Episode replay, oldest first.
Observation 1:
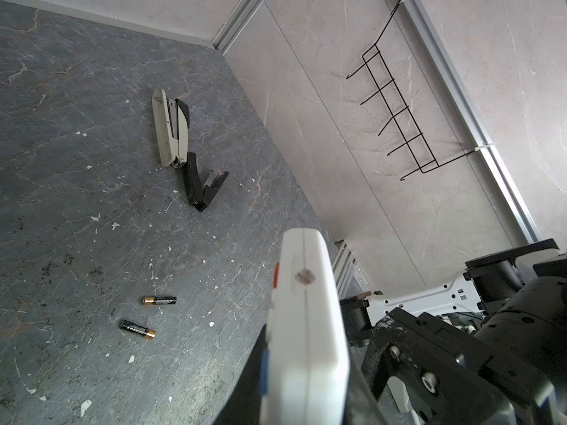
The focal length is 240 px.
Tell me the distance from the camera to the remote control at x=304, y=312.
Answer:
~2.7 inches
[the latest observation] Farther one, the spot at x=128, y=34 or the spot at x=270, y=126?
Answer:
The spot at x=270, y=126
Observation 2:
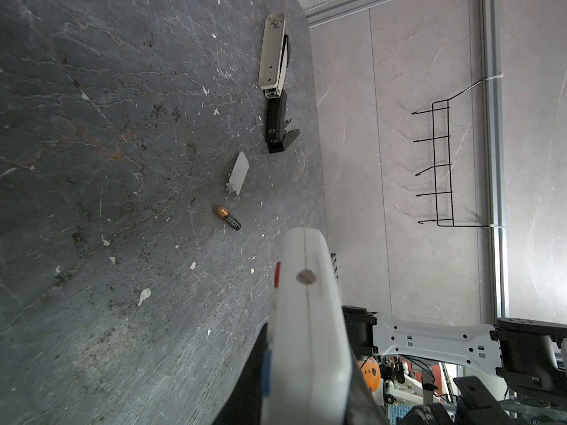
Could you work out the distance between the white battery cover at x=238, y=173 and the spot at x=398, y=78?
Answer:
~24.7 inches
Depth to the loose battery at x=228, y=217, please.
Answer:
~11.4 inches
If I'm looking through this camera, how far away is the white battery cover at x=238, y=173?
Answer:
~12.6 inches
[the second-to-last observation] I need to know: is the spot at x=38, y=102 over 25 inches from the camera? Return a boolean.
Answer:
False
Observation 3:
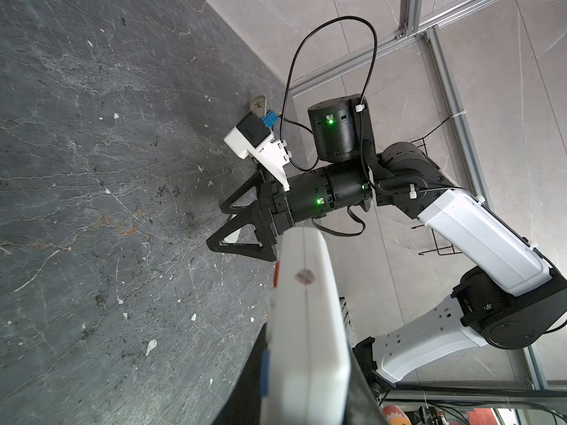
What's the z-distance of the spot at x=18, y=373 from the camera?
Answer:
~6.6 inches
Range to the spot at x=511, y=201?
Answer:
~24.4 inches
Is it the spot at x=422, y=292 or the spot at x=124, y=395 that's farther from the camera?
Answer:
The spot at x=422, y=292
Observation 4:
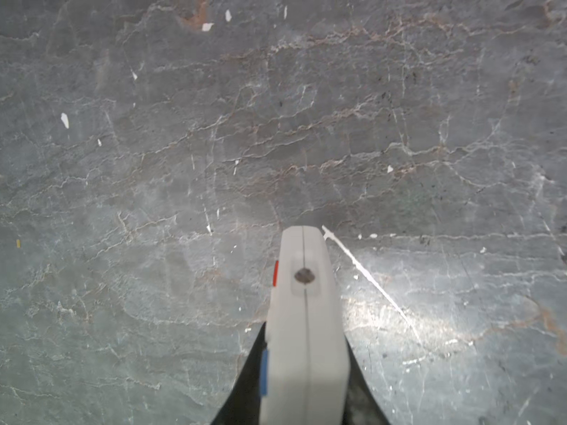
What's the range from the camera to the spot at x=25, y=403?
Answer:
~10.9 inches
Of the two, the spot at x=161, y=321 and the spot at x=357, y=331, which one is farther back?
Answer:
The spot at x=161, y=321
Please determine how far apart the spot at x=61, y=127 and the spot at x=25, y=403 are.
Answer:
~10.9 inches
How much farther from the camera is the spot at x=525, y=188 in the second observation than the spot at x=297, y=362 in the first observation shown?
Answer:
21.1 inches
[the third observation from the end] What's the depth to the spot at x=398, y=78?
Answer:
~26.5 inches
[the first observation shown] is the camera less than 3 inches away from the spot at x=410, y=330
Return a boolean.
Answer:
False
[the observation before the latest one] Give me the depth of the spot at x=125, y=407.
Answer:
~8.5 inches
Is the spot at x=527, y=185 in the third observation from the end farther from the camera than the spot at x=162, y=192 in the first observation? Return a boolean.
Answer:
True
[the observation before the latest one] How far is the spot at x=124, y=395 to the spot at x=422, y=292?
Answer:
~30.4 inches
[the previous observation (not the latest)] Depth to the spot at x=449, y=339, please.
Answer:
~14.5 inches
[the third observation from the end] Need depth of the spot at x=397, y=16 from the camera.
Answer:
~25.5 inches
